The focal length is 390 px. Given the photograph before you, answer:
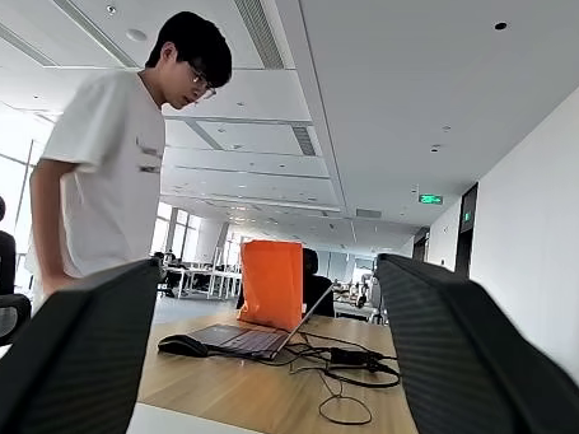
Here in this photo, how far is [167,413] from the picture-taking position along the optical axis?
1.395 ft

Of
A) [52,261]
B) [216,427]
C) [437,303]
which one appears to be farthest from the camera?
[52,261]

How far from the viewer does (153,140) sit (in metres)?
1.037

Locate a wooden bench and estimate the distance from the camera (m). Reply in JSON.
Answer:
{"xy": [244, 393], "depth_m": 0.547}

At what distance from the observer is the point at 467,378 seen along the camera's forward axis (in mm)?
65

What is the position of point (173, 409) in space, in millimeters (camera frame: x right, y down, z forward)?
(-139, 232, 462)

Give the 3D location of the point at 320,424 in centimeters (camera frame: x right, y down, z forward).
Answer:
(3.8, 25.7, 47.7)

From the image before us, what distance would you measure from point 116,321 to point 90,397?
14mm

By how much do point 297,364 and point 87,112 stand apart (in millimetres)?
766

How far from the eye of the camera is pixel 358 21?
6.107 ft

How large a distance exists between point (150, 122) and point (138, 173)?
141 mm

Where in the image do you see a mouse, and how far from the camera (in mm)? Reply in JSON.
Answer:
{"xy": [183, 345], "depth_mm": 722}

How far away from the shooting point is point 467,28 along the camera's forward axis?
1.828 metres

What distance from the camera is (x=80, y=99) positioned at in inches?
37.42

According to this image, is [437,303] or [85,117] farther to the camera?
[85,117]

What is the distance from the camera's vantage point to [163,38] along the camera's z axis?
1.032m

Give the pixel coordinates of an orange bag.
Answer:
(271, 284)

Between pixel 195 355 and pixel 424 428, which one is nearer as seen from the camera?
pixel 424 428

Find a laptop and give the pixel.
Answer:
(250, 337)

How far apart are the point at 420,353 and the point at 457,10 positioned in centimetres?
203.1

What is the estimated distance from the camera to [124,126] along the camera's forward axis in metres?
0.965
